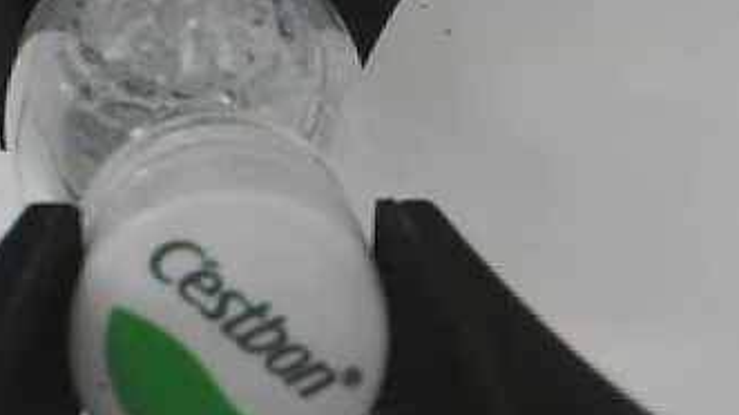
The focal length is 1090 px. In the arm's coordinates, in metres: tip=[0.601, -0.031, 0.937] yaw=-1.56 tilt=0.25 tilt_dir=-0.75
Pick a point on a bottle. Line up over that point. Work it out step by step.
Bottle: pixel (184, 68)
Where the gripper would land: (231, 289)
Offset right in the image ≈ 0.001 m
Offset up in the image ≈ 0.016 m
Image right, in the arm's axes = (cos(yaw), sin(yaw)) = (cos(-1.56), sin(-1.56)) = (0.011, -1.000)
Image up, in the arm's axes = (-sin(yaw), cos(yaw)) = (1.000, 0.011)
Move = offset right × image right + offset up × image up = 0.001 × (0.011, -1.000) + 0.016 × (1.000, 0.011) = (0.016, -0.001) m
Goal = tip + move = (0.601, -0.031) + (0.016, -0.001) = (0.617, -0.032) m
Distance to move = √(0.016² + (-0.001)²) = 0.016 m
Lined up before moving (within 0.02 m)? 0.016 < 0.02, so yes
